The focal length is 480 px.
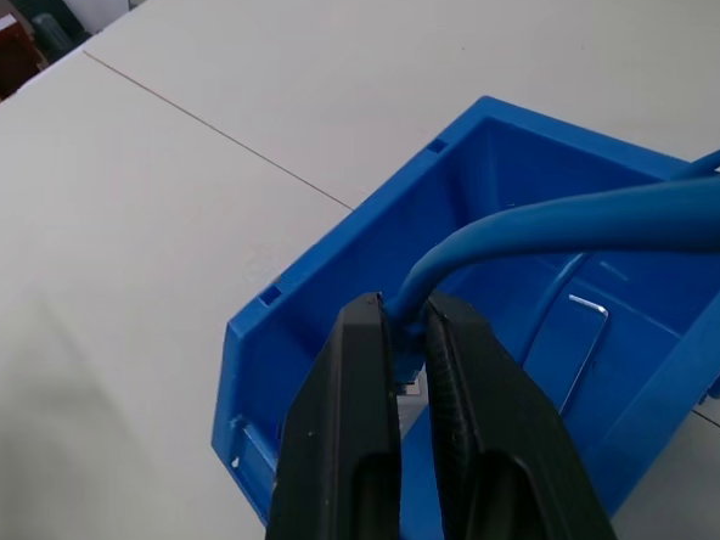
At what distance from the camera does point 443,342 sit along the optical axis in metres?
0.077

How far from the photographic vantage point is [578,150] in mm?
172

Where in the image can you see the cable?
[553, 220]

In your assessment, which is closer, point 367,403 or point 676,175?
point 367,403

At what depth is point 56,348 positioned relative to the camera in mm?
326

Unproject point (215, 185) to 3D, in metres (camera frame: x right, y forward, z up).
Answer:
(-0.114, 0.378, 0.067)

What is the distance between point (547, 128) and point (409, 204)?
5.9 cm

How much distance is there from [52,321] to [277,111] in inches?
9.59

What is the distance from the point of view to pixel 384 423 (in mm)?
61

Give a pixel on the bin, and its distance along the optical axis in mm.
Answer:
(335, 265), 178 mm

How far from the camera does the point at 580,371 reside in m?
0.206

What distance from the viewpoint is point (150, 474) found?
25.0cm

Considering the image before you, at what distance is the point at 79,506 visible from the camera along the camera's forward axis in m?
0.251

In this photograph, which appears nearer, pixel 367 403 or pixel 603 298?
pixel 367 403

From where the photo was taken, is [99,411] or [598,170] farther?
[99,411]

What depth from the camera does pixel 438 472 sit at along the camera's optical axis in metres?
0.073

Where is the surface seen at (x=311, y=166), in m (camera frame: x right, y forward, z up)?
(-0.036, 0.357, 0.077)

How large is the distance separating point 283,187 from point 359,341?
290 mm

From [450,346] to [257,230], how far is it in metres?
0.275
